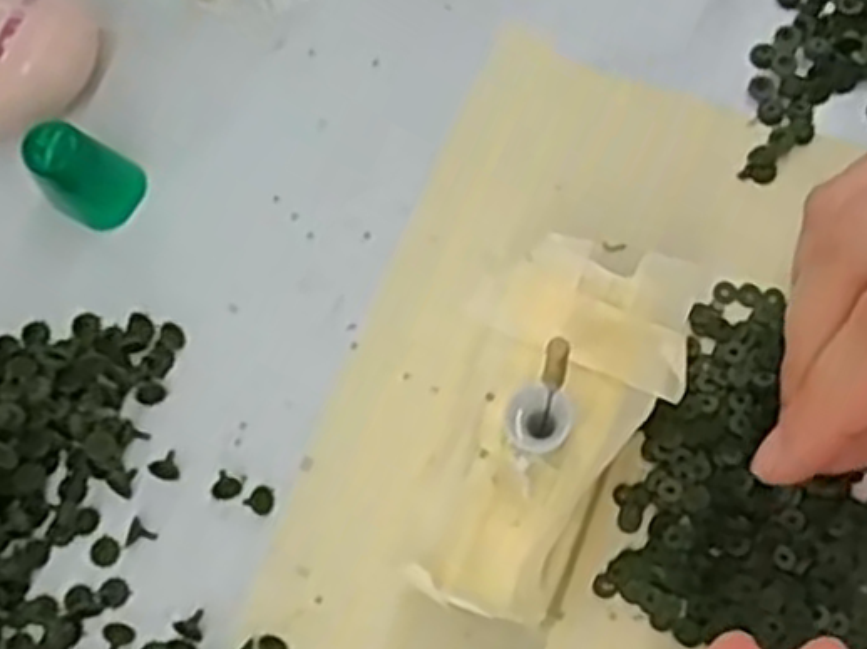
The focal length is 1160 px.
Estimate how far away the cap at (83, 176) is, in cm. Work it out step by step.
Opposite edges: (22, 138), (136, 211)
Real span ≈ 3.4 cm
Span in pixels = sqrt((136 - 22)^2 + (211 - 138)^2) = 135 px
Depth = focal length * real span / span in pixels = 1160 * 3.4 / 135 = 29.2 cm
